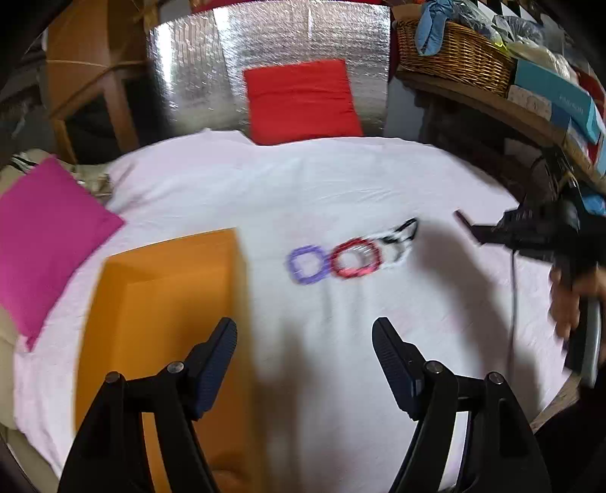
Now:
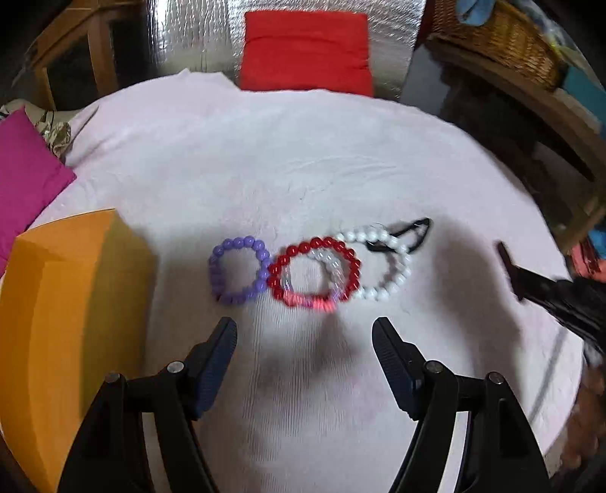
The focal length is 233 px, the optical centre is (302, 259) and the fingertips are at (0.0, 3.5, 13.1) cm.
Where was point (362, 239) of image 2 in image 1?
[378, 237]
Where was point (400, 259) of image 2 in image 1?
[403, 244]
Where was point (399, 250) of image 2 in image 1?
[401, 239]
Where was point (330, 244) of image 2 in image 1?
[360, 242]
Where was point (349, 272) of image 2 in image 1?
[375, 254]
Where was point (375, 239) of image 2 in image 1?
[386, 236]
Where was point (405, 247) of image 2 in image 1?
[404, 237]
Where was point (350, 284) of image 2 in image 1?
[377, 260]
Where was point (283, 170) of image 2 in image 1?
[318, 204]
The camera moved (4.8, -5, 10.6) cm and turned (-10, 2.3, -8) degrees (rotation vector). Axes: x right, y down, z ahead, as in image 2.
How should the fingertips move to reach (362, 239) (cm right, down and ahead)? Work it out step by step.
Match in image 1: (378, 237)
Lens distortion: small
With the camera's turn undone = (378, 237) rotated by (10, -2.3, 8) degrees = (375, 206)
Disparity in y = 206 − 239 = -33 px
Pixels from centre = 206 − 259 = -53 px
Depth = (focal length × move down − pixels from centre × move ahead) / disparity = (233 × (-5) − (-53) × 10.6) / (-33) = (-1165 − (-561.8)) / (-33) = -603.2 / (-33) = 18.3 cm
Right of the camera = (x − centre x) × depth / focal length = (362 − 302) × 18.3 / 233 = 4.7 cm
Down from the camera = (y − centre y) × depth / focal length = (239 − 259) × 18.3 / 233 = -1.6 cm
From the fingertips = (right, down, depth) − fingertips = (4.7, -1.6, 18.3) − (0.0, 3.5, 13.1) = (4.7, -5.1, 5.2) cm
Would the fingertips close on that exact spot? no
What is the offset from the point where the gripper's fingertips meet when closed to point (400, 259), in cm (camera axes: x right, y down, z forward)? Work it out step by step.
Match in image 1: (403, 244)
Lens distortion: small
With the camera's turn undone = (403, 244) rotated by (10, -2.3, 8) degrees = (398, 217)
Disparity in y = 217 − 259 = -42 px
Pixels from centre = 217 − 259 = -42 px
Depth = (focal length × move down − pixels from centre × move ahead) / disparity = (233 × (-5) − (-42) × 10.6) / (-42) = (-1165 − (-445.2)) / (-42) = -719.8 / (-42) = 17.1 cm
Right of the camera ≈ 7.6 cm
Down from the camera ≈ 0.1 cm
From the fingertips = (right, down, depth) − fingertips = (7.6, 0.1, 17.1) − (0.0, 3.5, 13.1) = (7.6, -3.4, 4.0) cm
Would the fingertips close on that exact spot? no
